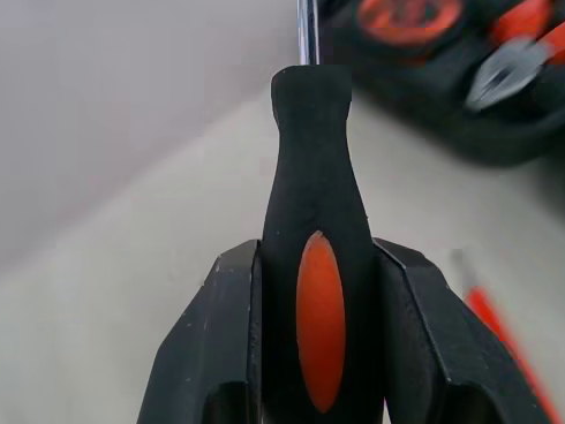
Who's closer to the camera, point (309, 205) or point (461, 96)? point (309, 205)
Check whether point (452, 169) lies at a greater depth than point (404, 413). yes
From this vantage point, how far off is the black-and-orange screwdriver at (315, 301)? about 3.0in
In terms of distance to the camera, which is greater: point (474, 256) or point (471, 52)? point (471, 52)
